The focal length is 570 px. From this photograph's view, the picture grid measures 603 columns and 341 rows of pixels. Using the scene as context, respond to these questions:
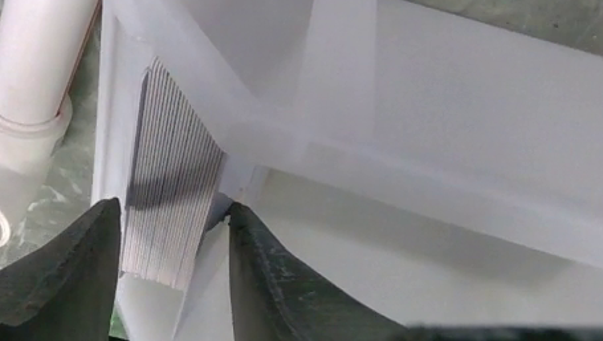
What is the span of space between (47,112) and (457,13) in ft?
0.412

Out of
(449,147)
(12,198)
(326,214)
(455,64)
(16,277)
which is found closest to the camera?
(16,277)

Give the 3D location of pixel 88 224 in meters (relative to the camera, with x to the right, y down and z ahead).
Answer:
(-0.045, 0.012, 0.115)

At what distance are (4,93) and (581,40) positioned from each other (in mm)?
165

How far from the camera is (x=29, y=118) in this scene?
0.555 feet

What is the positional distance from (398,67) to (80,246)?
0.078 metres

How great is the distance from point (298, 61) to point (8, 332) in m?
0.079

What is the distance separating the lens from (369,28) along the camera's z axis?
132mm

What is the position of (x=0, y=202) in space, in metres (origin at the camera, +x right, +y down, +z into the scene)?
(-0.097, 0.011, 0.173)

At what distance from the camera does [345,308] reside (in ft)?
0.276

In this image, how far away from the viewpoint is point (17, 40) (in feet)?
0.488

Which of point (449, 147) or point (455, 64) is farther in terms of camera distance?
point (455, 64)

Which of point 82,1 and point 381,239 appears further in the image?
point 381,239

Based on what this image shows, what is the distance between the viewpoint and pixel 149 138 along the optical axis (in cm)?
12.3

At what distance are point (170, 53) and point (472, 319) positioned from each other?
0.470 feet

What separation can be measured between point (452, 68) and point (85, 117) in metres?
0.131

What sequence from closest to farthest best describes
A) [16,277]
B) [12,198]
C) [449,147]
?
[16,277], [449,147], [12,198]

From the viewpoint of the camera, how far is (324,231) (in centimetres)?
20.9

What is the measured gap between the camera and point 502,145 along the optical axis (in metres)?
0.119

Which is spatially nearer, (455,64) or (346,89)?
(346,89)

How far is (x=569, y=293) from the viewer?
204 mm

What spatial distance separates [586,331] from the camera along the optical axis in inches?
1.50

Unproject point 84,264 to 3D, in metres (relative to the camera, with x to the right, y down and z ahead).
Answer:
(-0.037, 0.016, 0.095)
